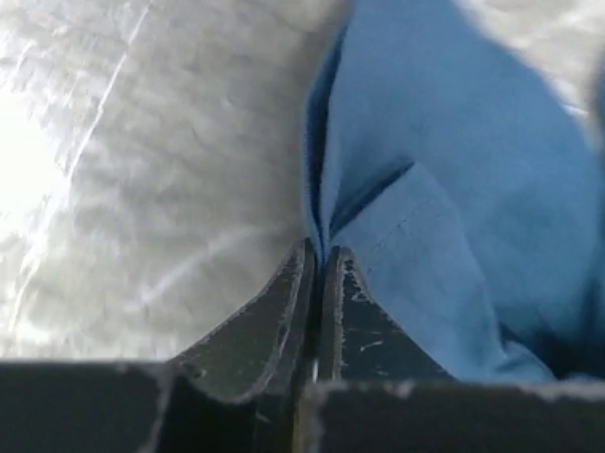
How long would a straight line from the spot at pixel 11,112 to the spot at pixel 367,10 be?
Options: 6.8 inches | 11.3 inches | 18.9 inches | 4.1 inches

4.1 inches

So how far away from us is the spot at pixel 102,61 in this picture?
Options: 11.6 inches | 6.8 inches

6.8 inches

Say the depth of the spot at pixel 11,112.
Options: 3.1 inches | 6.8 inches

6.8 inches

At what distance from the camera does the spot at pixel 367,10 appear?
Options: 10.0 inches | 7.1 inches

7.1 inches

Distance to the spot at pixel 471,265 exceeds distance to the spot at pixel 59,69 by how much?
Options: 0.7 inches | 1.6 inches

1.6 inches

